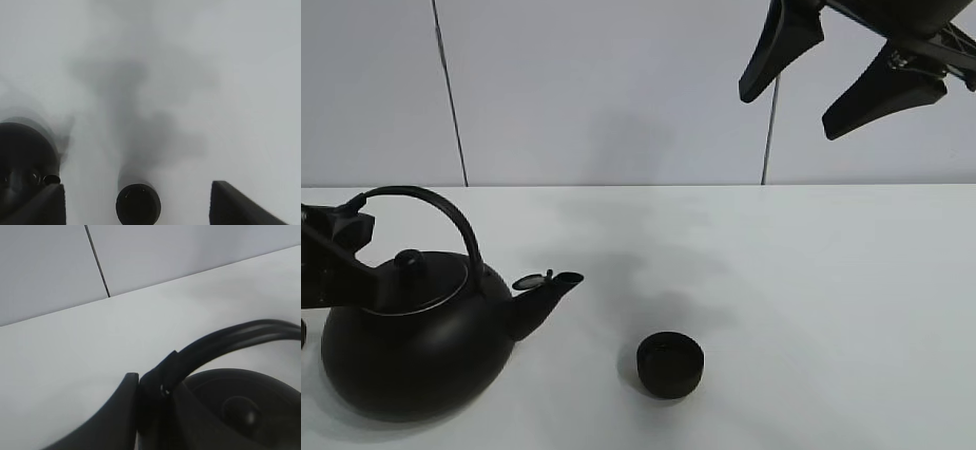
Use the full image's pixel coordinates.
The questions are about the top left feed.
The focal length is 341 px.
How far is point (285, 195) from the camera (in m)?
0.284
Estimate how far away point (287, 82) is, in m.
0.289
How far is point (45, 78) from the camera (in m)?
0.377
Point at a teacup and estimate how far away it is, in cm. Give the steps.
Position in the image: (137, 206)
Endpoints: (115, 208), (160, 208)
Size in pixels = 160 - 115 = 45 px
True size ≈ 4.0 cm
Depth = focal length · true size / size in pixels = 341 · 4.0 / 45 = 30.3 cm
